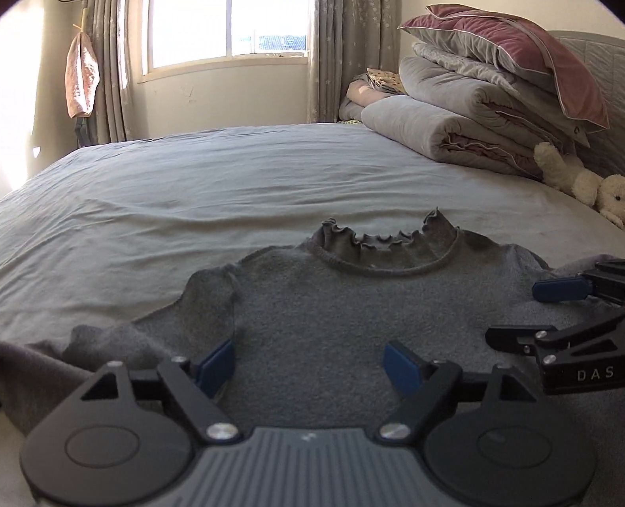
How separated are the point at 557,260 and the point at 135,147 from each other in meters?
1.282

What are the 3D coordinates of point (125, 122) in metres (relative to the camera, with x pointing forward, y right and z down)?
(1.779, -1.417, -1.035)

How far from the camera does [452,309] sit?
0.184 meters

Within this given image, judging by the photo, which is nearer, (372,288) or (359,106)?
(372,288)

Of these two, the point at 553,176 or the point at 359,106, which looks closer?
the point at 553,176

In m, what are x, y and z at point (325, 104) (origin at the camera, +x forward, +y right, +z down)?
(2.033, 0.097, -1.126)

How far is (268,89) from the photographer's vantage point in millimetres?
2033

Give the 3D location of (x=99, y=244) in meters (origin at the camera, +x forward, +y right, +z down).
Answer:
(0.268, -0.238, -0.015)

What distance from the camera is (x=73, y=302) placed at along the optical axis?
0.183 metres

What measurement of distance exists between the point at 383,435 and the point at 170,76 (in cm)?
252.0

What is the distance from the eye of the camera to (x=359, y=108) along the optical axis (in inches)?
71.09

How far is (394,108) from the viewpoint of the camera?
2.700 ft

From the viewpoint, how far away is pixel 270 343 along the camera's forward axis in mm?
159

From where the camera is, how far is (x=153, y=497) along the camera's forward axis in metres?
0.033

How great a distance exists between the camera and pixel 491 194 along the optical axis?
442mm

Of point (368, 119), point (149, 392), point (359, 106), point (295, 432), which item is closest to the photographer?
point (295, 432)

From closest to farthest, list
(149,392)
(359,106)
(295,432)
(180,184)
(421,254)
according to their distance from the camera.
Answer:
(295,432)
(149,392)
(421,254)
(180,184)
(359,106)

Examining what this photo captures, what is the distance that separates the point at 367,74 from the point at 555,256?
197.2 centimetres

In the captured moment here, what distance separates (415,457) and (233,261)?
0.214 meters

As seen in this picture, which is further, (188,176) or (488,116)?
(488,116)

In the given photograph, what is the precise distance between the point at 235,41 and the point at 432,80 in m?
1.880

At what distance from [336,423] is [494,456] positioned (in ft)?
0.278

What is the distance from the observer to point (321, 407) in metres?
0.124
